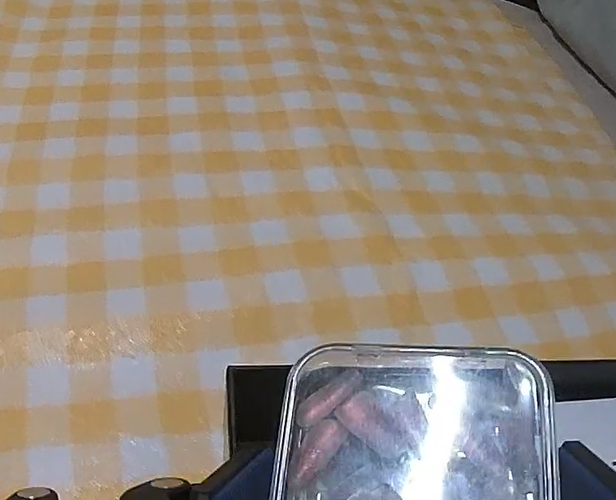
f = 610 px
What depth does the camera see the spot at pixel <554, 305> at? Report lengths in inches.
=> Around 12.7 in.
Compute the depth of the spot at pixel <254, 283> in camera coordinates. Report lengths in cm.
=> The camera is 29.8 cm from the spot at pixel <254, 283>.
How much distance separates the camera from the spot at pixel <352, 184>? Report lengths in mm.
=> Depth: 363 mm.
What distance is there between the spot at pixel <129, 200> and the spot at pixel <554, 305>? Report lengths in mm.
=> Estimated: 243 mm.
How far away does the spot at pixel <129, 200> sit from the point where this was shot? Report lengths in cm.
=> 32.4 cm from the camera.
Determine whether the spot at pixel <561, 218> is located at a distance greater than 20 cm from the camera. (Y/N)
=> Y
